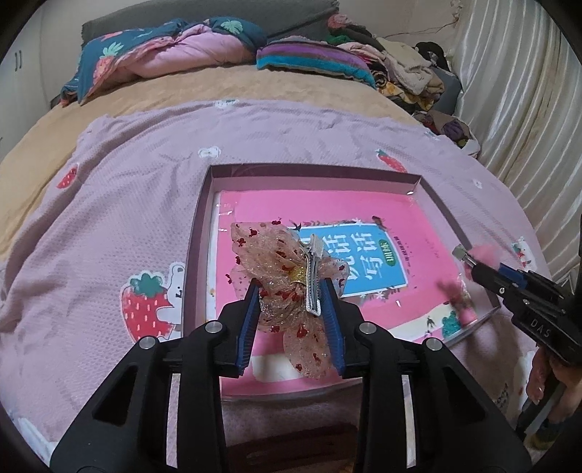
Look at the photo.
Question: Work out how far the shallow box near (x=313, y=170) is from the camera's viewpoint. A rough figure will do.
Answer: 0.27 meters

Question: Which has the larger depth value, the point at (x=453, y=120) or the point at (x=353, y=299)?
Answer: The point at (x=453, y=120)

Question: Estimate the distance that separates the point at (x=290, y=74) and the shallow box near (x=313, y=170). A rough figure will do.
Answer: 0.79 meters

Question: Can you tell how far the point at (x=299, y=305) is from the camera? A rough figure will do.
Answer: 0.11 meters

